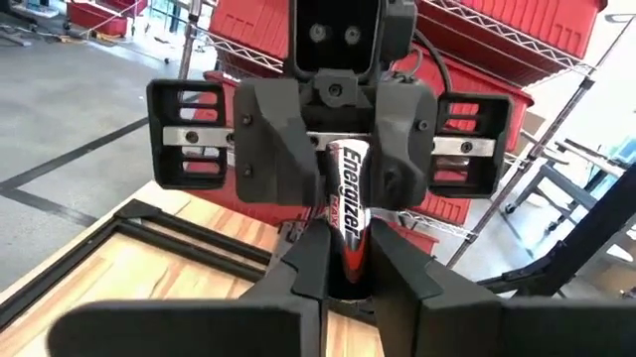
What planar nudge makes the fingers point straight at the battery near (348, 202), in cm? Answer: 0.2 cm to the left; 1.5 cm up
